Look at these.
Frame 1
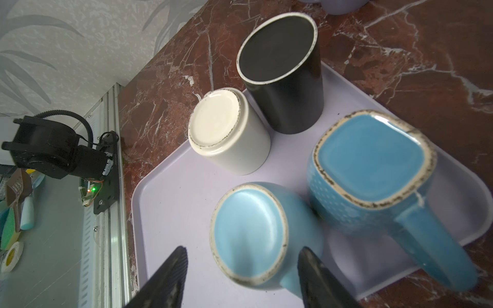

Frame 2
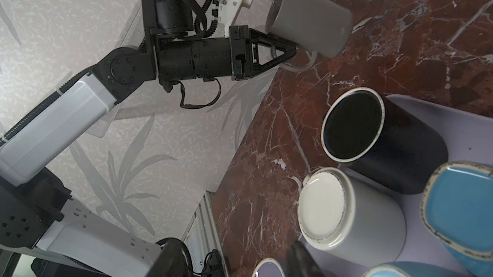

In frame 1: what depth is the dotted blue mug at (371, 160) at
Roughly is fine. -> around 94 mm
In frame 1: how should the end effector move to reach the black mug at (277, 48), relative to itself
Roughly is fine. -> right: 39 mm, then up: 99 mm, then forward: 131 mm
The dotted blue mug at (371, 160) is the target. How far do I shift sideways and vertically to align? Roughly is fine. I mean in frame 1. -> right: 72 mm, then up: 43 mm
